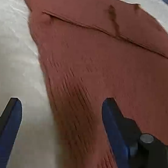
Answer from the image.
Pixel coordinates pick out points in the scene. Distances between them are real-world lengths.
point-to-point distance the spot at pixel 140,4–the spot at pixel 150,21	14.1 centimeters
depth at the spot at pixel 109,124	10.5 centimeters
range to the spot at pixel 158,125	20.7 centimeters
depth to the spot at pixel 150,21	40.7 centimeters
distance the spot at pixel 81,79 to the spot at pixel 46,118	5.6 centimeters
